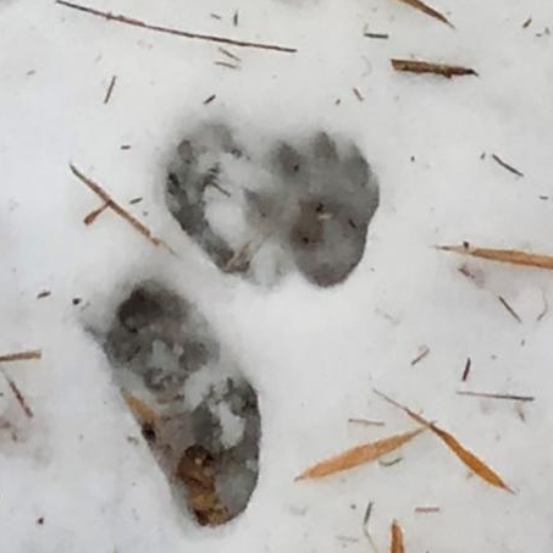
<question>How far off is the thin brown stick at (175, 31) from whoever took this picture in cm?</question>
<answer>82.0 centimetres</answer>
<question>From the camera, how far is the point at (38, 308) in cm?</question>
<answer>78.6 centimetres</answer>
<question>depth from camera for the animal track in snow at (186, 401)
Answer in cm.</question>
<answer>78.7 centimetres</answer>
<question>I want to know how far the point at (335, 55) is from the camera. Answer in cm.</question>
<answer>82.6 centimetres</answer>
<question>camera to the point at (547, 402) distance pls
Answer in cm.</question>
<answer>79.1 centimetres</answer>
